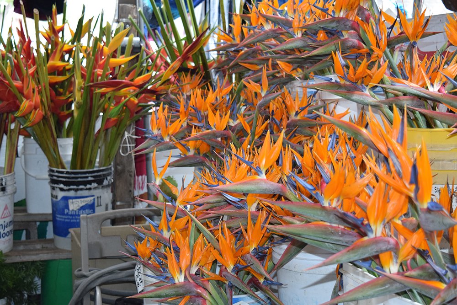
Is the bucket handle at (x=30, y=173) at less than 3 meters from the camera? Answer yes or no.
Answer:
no
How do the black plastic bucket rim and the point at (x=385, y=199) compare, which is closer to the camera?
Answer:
The point at (x=385, y=199) is the nearer one.
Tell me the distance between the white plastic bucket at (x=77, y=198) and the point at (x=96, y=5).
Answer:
Roughly 1.53 meters in a straight line.
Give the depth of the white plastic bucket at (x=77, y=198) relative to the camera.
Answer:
3.49 meters from the camera.
